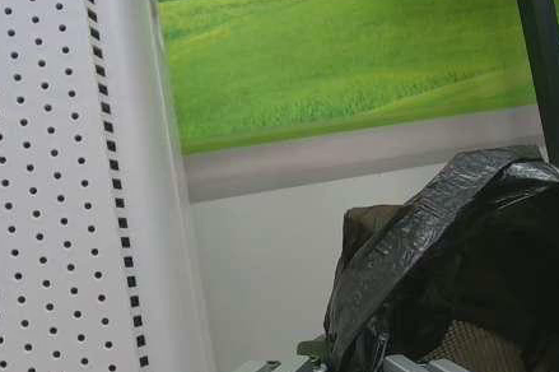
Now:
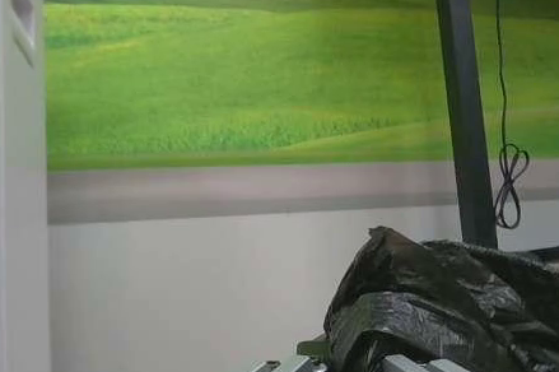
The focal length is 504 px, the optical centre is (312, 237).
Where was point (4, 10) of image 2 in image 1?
[151, 21]
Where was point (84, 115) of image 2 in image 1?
[185, 104]
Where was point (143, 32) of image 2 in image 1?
[226, 19]
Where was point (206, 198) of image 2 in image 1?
[302, 167]
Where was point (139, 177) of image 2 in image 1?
[240, 155]
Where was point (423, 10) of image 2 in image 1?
out of view
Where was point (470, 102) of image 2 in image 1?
[551, 43]
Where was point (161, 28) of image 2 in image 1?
[242, 13]
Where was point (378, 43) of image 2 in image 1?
out of view
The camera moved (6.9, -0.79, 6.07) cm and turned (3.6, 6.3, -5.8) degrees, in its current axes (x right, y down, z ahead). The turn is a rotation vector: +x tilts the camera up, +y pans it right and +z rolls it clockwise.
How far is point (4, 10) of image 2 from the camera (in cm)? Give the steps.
Match in image 1: (151, 21)
Lens distortion: small
Corrected for the turn = (151, 21) rotated by (-3.6, -6.3, 5.8) degrees = (115, 32)
Shift in x = 115 - 4 = 111 px
Pixels from centre = 115 - 312 = -197 px
Depth = (focal length × move right - pixels from centre × move ahead) / shift = (504 × 6.9 - (-197) × 6.07) / 111 = (3477.6 - (-1195.79)) / 111 = 4673.39 / 111 = 42.1 cm
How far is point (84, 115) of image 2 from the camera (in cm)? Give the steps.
Match in image 1: (185, 104)
Lens distortion: small
Corrected for the turn = (185, 104) rotated by (-3.6, -6.3, 5.8) degrees = (140, 118)
Shift in x = 140 - 84 = 56 px
Pixels from centre = 140 - 312 = -172 px
Depth = (focal length × move right - pixels from centre × move ahead) / shift = (504 × 6.9 - (-172) × 6.07) / 56 = (3477.6 - (-1044.04)) / 56 = 4521.64 / 56 = 80.7 cm
